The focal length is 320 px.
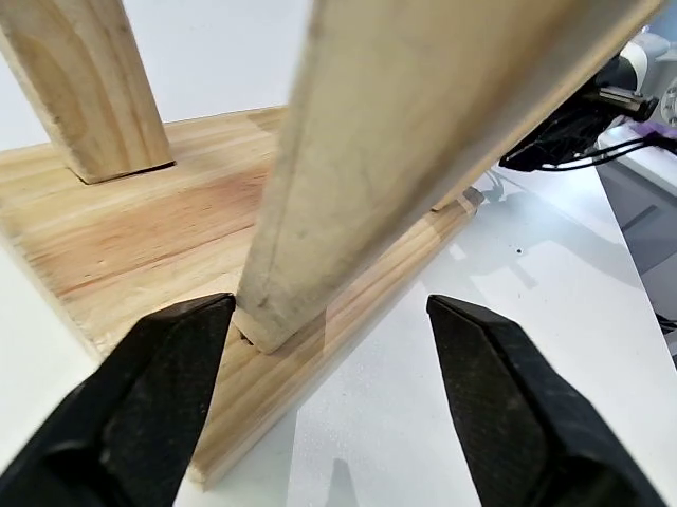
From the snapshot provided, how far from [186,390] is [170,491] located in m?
0.020

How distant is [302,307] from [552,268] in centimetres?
25.4

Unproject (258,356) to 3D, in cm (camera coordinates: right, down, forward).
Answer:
(-3.3, 3.3, 13.0)

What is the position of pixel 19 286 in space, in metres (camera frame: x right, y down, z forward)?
(-0.121, 0.004, 0.120)

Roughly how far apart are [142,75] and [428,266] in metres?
0.176

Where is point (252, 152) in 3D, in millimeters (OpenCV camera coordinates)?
(-54, -77, 199)

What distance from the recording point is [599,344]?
0.224 m

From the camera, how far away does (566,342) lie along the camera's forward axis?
0.213m

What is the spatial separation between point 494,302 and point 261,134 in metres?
0.191

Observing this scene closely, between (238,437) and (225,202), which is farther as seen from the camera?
(225,202)

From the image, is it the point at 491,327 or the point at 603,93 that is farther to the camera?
the point at 603,93

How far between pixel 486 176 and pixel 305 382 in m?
0.297

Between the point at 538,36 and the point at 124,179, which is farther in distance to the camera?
the point at 124,179

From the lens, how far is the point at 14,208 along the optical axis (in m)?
0.126

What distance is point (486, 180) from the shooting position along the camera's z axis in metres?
0.328

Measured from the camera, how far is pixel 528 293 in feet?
0.764

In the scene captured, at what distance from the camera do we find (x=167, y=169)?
6.36 inches

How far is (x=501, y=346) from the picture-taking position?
64mm

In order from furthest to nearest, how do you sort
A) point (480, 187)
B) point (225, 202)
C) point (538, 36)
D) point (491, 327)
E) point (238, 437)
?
point (480, 187) → point (225, 202) → point (238, 437) → point (491, 327) → point (538, 36)

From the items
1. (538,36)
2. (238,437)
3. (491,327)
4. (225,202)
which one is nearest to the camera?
(538,36)

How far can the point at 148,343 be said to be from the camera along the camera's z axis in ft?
0.208

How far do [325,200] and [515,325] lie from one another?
0.163 feet

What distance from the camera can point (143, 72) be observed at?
125 mm
